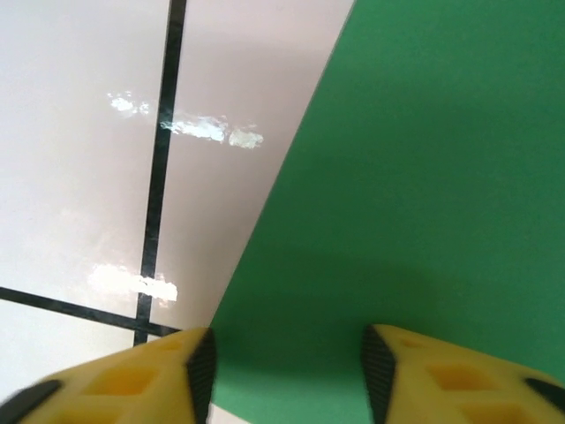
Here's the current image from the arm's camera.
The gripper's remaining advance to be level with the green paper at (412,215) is 0.3 in.
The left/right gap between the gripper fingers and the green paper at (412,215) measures 1.2 in to the right.
